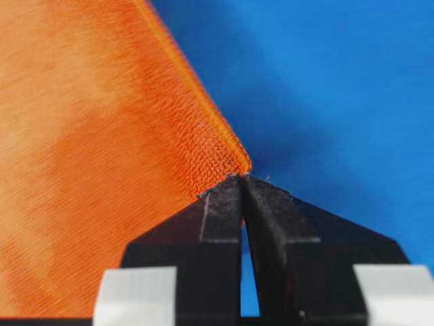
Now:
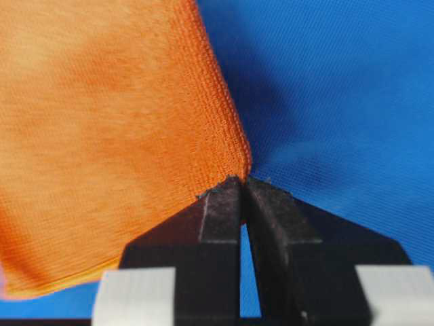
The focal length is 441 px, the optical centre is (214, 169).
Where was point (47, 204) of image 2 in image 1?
out of view
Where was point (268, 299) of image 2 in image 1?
on the gripper
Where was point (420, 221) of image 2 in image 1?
out of view
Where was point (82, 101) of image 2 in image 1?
out of view
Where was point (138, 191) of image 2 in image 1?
out of view
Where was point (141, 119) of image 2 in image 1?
out of view
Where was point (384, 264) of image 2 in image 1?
on the gripper
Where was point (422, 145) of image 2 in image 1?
hidden
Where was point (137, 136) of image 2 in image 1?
out of view
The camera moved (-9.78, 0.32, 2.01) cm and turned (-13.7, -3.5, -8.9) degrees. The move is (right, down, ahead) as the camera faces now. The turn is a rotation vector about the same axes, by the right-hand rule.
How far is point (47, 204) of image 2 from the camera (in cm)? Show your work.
Same point in image 1: out of view, so can't triangulate
Estimated depth ≈ 18.3 cm
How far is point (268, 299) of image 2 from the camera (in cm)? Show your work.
Same point in image 1: it moves with the camera, so can't triangulate
Estimated depth ≈ 11.6 cm
